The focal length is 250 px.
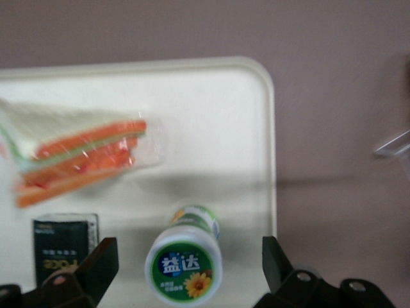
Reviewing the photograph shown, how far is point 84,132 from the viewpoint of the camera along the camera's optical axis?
0.183m

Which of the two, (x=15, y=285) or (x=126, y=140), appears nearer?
(x=15, y=285)

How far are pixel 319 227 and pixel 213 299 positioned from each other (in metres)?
0.134

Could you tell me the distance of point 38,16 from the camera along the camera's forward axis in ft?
0.827

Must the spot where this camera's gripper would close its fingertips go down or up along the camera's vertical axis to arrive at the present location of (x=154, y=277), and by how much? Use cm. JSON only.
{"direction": "down", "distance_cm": 3.1}

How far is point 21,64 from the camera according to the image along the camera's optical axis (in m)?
0.256

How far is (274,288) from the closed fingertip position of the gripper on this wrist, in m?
0.060

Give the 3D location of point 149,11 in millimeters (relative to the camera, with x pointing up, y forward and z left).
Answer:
(144, 246, 59)

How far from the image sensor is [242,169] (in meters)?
0.250

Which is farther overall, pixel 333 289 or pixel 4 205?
pixel 4 205

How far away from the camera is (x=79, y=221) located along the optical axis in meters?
0.239

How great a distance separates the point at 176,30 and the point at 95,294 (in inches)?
9.14

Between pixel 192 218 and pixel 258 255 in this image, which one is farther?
pixel 258 255

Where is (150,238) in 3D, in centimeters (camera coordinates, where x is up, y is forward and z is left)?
(-8.9, 26.0, 6.1)

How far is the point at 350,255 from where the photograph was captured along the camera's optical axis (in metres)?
0.252

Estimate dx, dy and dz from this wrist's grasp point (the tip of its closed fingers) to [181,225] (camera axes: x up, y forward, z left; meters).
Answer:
(0.000, 0.029, 0.010)

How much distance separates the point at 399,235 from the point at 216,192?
0.191 m

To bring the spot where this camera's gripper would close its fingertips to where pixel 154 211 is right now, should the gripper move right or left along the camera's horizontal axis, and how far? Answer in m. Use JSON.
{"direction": "left", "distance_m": 0.046}

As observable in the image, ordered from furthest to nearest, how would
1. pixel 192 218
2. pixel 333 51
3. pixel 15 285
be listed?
1. pixel 333 51
2. pixel 192 218
3. pixel 15 285

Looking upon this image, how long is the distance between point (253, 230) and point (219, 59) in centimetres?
17.6

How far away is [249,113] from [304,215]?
11.9cm

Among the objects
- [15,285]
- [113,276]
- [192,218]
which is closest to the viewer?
[15,285]

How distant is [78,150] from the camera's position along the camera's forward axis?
179 mm

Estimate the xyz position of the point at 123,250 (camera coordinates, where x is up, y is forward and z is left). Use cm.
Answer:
(-10.2, 26.1, 9.0)

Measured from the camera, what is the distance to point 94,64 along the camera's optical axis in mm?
252

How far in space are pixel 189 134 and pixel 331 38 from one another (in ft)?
0.554

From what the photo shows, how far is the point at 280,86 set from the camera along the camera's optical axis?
24.5 centimetres
